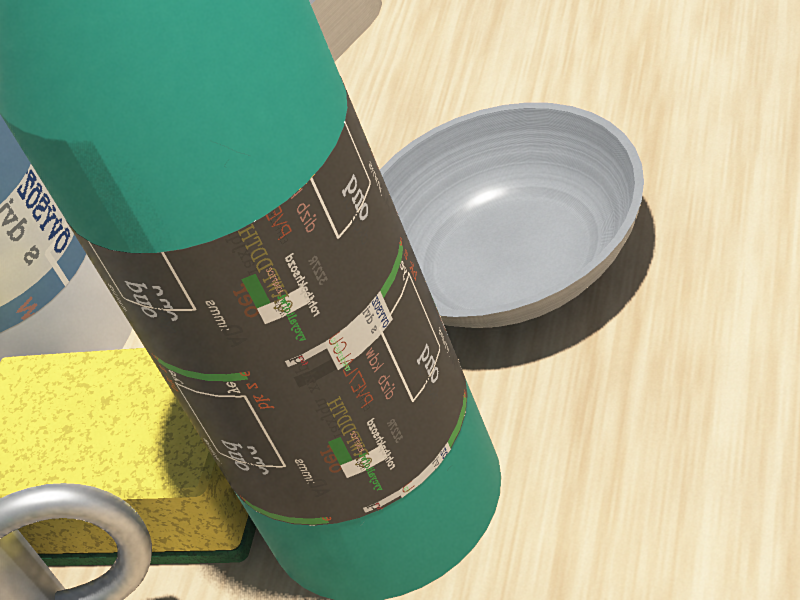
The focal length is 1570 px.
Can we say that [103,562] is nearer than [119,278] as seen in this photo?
No

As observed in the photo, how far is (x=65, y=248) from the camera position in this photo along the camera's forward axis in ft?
1.770

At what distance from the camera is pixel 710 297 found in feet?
1.656

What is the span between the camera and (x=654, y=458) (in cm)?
46.8

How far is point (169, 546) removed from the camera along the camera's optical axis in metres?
0.487

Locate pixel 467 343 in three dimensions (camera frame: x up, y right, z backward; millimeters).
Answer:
(-14, 23, -523)

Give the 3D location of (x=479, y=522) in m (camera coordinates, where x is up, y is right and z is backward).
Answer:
(-0.066, 0.024, -0.464)

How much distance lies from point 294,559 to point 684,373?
13.3cm

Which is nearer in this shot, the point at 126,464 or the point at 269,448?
the point at 269,448

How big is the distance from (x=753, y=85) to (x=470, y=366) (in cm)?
15.4

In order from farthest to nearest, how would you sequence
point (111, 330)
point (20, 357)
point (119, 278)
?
point (111, 330), point (20, 357), point (119, 278)

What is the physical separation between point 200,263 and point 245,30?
5.7cm

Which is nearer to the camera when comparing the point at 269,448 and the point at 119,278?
the point at 119,278

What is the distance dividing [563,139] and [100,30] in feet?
0.828

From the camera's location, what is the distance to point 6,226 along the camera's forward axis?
20.29 inches

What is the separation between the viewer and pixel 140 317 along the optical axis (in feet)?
1.273

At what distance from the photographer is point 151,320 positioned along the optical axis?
0.385 metres

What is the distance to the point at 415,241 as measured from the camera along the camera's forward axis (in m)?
0.551

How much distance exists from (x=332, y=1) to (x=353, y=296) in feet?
0.932

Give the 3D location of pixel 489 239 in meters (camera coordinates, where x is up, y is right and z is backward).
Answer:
(0.021, 0.031, -0.548)

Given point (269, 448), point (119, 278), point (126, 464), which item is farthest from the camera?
point (126, 464)

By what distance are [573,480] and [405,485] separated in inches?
2.52

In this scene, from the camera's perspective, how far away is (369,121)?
621 millimetres
